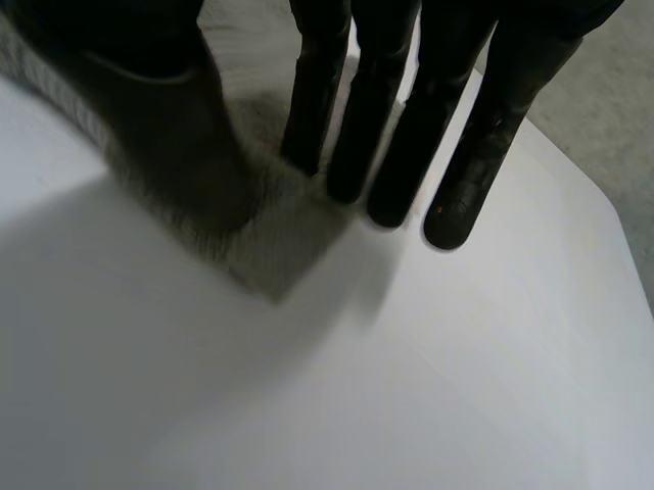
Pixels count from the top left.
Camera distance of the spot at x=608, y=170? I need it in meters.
Roughly 0.579 m
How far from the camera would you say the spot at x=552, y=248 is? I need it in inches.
Roughly 12.2 in
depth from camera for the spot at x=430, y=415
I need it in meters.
Roughly 0.149 m
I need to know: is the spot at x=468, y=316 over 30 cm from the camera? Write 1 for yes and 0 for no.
0
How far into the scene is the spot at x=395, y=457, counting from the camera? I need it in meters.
Roughly 0.133 m
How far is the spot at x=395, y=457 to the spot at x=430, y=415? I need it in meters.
Roughly 0.023 m
